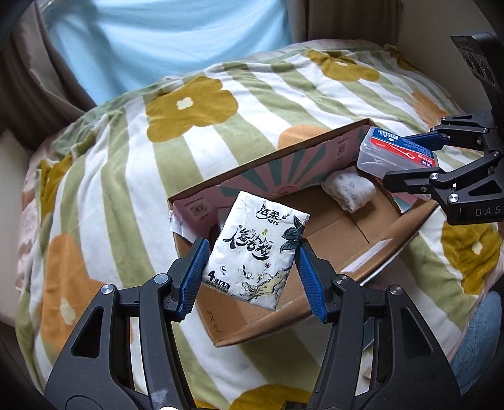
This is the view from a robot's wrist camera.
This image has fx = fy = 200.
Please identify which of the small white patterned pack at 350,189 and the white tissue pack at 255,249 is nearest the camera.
the white tissue pack
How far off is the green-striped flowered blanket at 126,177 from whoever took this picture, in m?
It's about 0.315 metres away.
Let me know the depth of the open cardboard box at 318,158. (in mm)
Close to 259 millimetres.
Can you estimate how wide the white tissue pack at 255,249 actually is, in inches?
Just about 1.8 inches.
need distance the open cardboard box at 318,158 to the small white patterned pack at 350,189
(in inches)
Approximately 2.5 inches.
